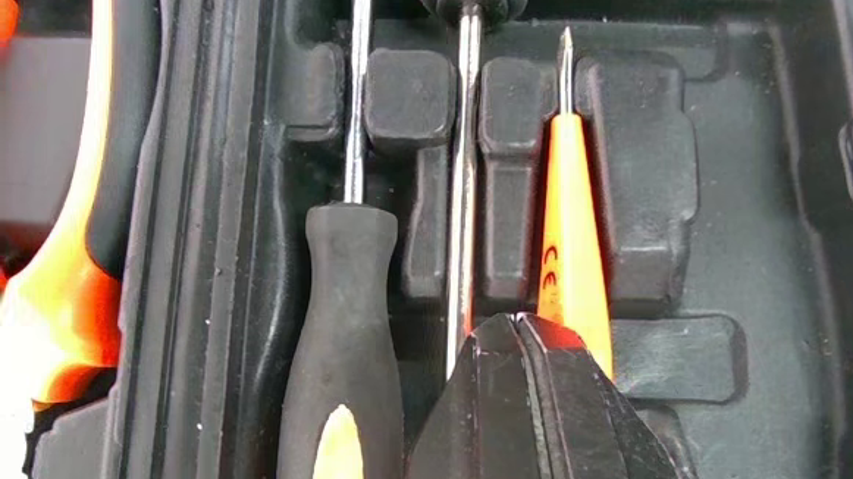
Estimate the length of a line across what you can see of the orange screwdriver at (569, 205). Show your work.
Real size ≈ 1.2 cm
Opposite edges: (537, 207), (599, 204)
Size in pixels = sqrt((599 - 537)^2 + (207 - 204)^2) = 62 px
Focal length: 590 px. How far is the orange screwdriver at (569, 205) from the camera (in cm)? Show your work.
Depth = focal length * real size / size in pixels = 590 * 1.2 / 62 = 11.4 cm
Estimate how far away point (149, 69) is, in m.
0.109
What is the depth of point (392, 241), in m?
0.108
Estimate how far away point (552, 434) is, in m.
0.065
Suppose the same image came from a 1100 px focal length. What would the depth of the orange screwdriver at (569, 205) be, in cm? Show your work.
Depth = focal length * real size / size in pixels = 1100 * 1.2 / 62 = 21.3 cm
